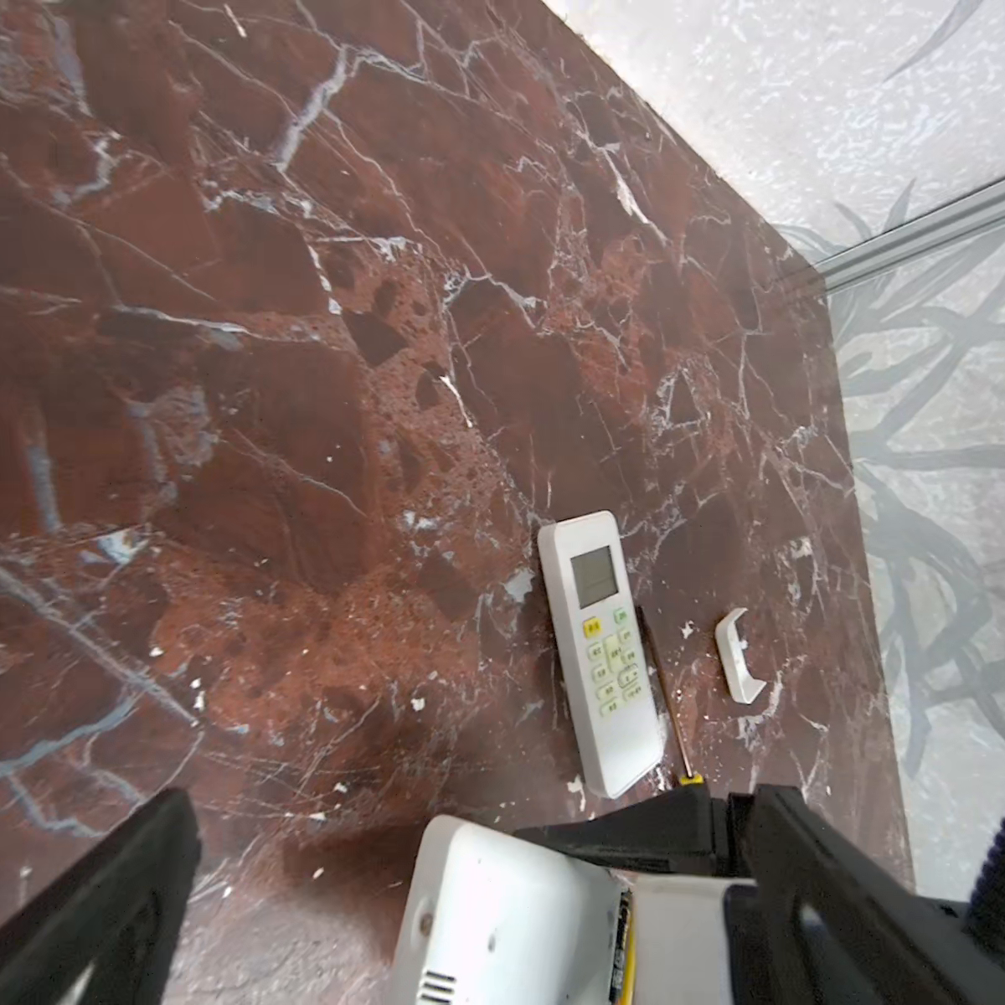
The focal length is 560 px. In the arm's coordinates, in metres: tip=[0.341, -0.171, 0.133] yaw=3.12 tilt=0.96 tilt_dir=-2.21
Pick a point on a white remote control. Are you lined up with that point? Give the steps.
White remote control: pixel (580, 546)
Where the gripper would land, going straight down: (227, 749)
Offset right in the picture: about 0.162 m
Offset up in the picture: about 0.080 m
Picture right, in the arm's axes = (cos(yaw), sin(yaw)) = (cos(3.12), sin(3.12)) = (-1.000, 0.022)
Picture up, in the arm's axes = (-sin(yaw), cos(yaw)) = (-0.022, -1.000)
Move = offset right * picture right + offset up * picture up = 0.162 * (-1.000, 0.022) + 0.080 * (-0.022, -1.000) = (-0.164, -0.076) m
Goal = tip + move = (0.341, -0.171) + (-0.164, -0.076) = (0.177, -0.247) m
Length of the move = sqrt((-0.164)^2 + (-0.076)^2) = 0.181 m
Lined up (within 0.02 m)? 0.181 >= 0.02, so no
